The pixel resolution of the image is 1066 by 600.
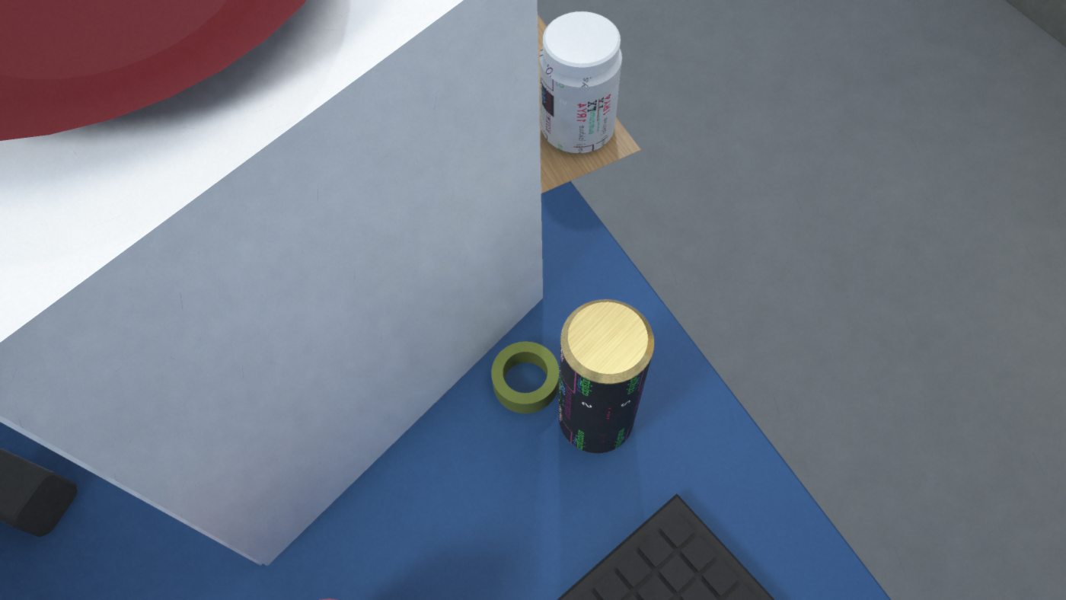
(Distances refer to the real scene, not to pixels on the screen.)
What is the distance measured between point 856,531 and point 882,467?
122 millimetres

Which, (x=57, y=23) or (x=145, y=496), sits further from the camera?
(x=145, y=496)

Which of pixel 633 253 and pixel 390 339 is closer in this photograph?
pixel 390 339

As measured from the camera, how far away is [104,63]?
0.30m

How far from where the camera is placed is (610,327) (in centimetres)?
44.1

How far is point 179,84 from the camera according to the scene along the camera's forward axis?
0.27m

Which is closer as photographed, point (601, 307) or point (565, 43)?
point (601, 307)

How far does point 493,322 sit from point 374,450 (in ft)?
0.40

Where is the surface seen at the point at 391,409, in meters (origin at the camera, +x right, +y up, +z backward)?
(-0.093, -0.072, -0.511)

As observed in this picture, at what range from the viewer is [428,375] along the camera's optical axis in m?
0.52

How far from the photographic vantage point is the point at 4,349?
249 millimetres

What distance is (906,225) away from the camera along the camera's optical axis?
1529 millimetres

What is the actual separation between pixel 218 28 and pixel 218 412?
170mm

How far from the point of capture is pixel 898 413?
1343 millimetres

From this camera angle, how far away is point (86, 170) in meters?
0.28

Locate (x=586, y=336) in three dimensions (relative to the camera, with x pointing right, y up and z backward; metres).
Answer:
(0.030, -0.020, -0.438)

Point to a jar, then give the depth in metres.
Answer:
(579, 81), 0.594 metres

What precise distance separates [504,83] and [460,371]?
0.25m
